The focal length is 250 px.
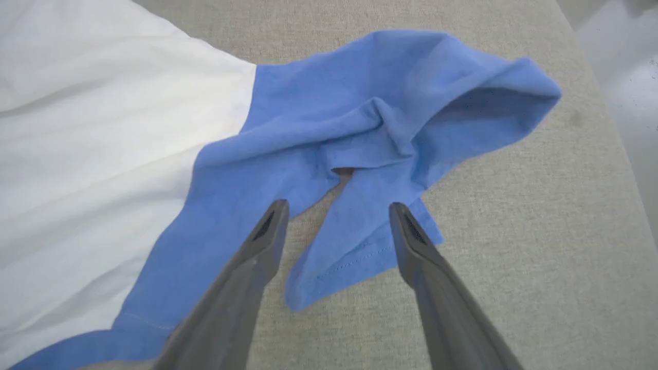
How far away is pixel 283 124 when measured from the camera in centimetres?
16.2

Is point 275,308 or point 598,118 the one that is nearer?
point 275,308

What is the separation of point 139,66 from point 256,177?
117 millimetres

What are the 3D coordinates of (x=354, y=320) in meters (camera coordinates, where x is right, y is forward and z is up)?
(0.016, 0.147, -0.080)

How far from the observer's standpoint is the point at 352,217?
6.11 inches

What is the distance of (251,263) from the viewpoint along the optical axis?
0.236ft

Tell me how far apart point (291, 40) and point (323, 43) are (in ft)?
0.079

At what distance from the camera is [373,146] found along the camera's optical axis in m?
0.167

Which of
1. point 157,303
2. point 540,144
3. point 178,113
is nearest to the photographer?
point 157,303

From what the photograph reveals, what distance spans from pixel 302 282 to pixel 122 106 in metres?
0.164

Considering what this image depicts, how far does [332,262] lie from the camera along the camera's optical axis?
14.8 cm

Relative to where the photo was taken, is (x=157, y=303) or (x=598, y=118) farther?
(x=598, y=118)

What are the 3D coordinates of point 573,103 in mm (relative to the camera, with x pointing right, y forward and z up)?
(211, 208, 70)

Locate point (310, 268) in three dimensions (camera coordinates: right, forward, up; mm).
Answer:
(-10, 146, -49)

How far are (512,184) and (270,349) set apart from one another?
194mm

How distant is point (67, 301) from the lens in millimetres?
133

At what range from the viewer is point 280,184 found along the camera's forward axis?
16.1cm

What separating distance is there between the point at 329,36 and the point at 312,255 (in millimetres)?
164

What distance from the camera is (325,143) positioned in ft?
0.556

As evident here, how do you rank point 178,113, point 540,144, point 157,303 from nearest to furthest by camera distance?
point 157,303 → point 178,113 → point 540,144

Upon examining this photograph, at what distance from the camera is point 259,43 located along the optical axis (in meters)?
0.187

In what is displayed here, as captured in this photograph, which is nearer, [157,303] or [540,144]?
[157,303]

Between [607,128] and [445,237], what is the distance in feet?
0.629
